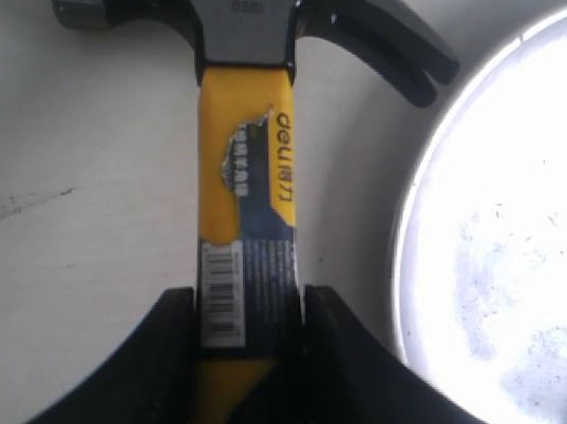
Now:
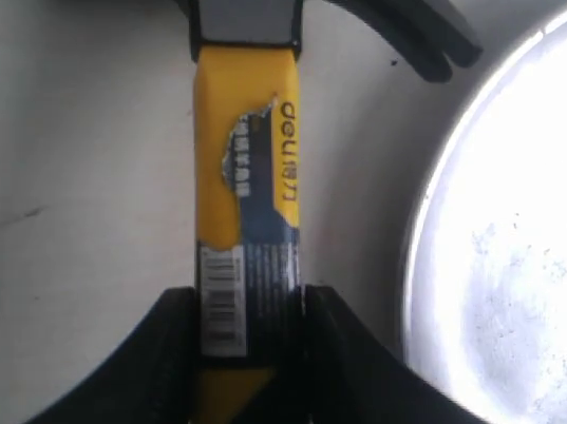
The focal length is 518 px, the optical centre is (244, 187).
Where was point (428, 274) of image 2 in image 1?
[416, 257]
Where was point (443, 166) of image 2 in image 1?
[430, 158]
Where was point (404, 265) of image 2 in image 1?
[394, 246]
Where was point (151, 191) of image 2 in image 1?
[168, 177]
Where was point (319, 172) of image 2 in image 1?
[318, 163]
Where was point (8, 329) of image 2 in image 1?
[41, 297]
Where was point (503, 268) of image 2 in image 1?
[486, 253]
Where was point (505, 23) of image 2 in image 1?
[488, 31]
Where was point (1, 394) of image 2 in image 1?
[33, 355]
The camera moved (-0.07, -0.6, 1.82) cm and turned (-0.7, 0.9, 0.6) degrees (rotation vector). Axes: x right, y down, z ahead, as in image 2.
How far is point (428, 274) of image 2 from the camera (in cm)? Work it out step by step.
Same point in image 1: (416, 257)
Lens distortion: small
Corrected for the turn = (416, 257) rotated by (0.7, -0.9, -0.6) degrees = (407, 248)
Shift in y = 248 - 274 = -26 px
Pixels from centre = 248 - 187 = 61 px
Depth = (focal length * move down - pixels from centre * move ahead) / shift = (518 * (-0.6) - 61 * 1.82) / (-26) = (-310.8 - 111.02) / (-26) = -421.82 / (-26) = 16.2 cm
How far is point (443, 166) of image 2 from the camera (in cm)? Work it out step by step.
Same point in image 1: (430, 158)
Lens distortion: small
Corrected for the turn = (430, 158) rotated by (0.7, -0.9, -0.6) degrees = (421, 150)
Shift in x = 421 - 443 = -22 px
Pixels from centre = 421 - 244 = 177 px
Depth = (focal length * move right - pixels from centre * move ahead) / shift = (518 * (-0.07) - 177 * 1.82) / (-22) = (-36.26 - 322.14) / (-22) = -358.4 / (-22) = 16.3 cm
